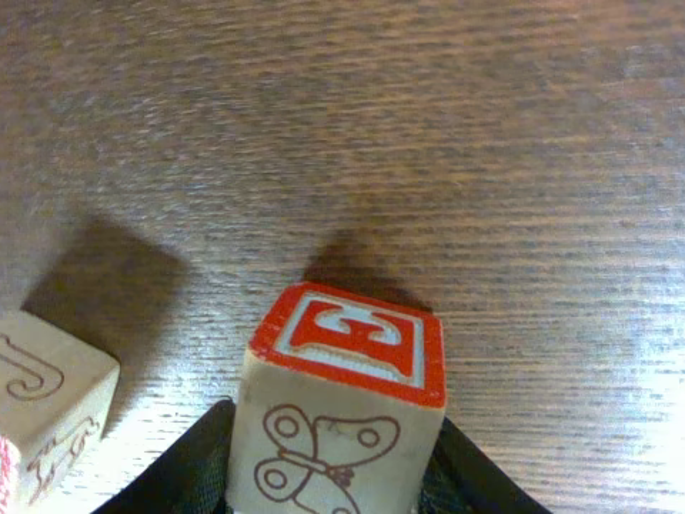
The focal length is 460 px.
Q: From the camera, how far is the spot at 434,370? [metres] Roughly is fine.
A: It's about 0.07 meters away.
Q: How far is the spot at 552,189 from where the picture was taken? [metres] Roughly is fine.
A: 0.08 meters or so.
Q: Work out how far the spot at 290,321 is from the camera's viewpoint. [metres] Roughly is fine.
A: Somewhere near 0.08 meters.
